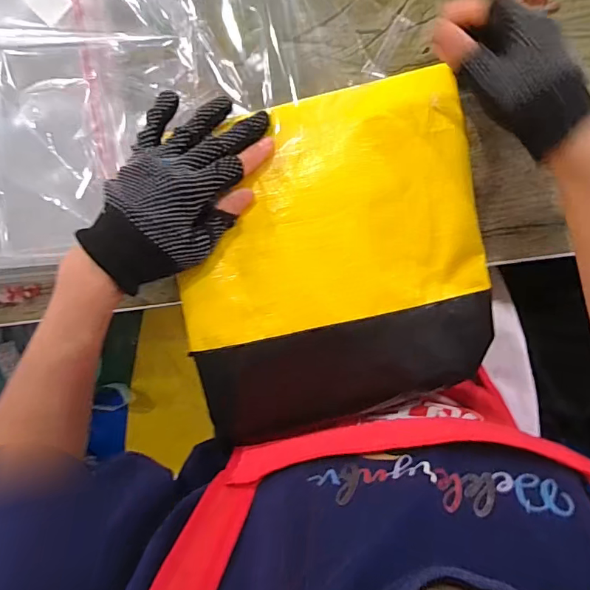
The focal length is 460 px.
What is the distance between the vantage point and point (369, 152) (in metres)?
0.362

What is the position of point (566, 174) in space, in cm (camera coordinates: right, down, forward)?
(18.9, -8.4, 32.6)

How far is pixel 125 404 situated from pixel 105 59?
0.740 meters

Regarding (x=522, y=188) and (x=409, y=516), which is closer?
(x=409, y=516)

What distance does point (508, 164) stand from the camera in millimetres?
421

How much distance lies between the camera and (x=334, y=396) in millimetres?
367

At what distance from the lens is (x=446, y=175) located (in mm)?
366

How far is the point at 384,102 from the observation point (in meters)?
0.361

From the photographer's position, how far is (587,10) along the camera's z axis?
40.1cm

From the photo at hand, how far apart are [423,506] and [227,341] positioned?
0.177 m

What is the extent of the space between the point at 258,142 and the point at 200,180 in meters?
0.061

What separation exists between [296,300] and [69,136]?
28.5cm

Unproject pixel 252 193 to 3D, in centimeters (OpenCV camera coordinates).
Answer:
(-3.3, -7.7, 35.2)

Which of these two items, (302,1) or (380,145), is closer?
(380,145)

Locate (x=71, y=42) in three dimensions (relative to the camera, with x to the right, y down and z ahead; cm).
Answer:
(-20.7, -23.4, 43.1)

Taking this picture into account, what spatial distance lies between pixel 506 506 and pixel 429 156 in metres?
0.249

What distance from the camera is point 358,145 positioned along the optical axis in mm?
362

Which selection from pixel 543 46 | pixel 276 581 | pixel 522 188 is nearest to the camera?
pixel 276 581

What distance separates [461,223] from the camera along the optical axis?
1.216 ft

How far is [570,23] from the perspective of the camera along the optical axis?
404mm

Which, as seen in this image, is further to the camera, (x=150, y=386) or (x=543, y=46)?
(x=150, y=386)

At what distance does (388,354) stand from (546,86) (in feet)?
0.683

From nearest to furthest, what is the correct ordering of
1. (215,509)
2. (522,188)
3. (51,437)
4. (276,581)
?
(276,581), (215,509), (51,437), (522,188)
